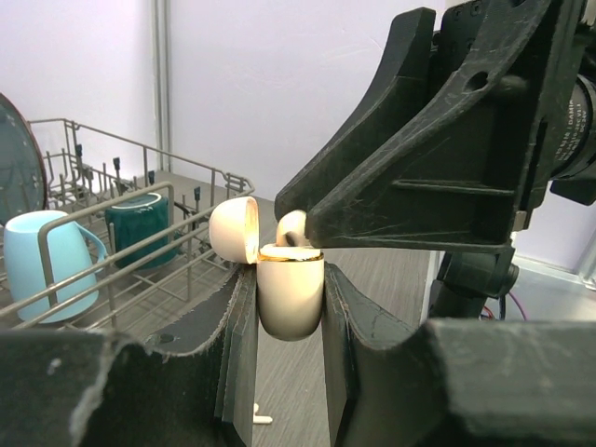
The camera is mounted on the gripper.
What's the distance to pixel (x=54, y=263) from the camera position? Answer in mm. 371mm
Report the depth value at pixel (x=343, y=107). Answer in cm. 77.1cm
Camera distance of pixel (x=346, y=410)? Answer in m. 0.075m
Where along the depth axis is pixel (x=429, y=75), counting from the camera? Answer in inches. 7.0in
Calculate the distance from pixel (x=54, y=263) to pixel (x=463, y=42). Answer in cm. 40.4cm
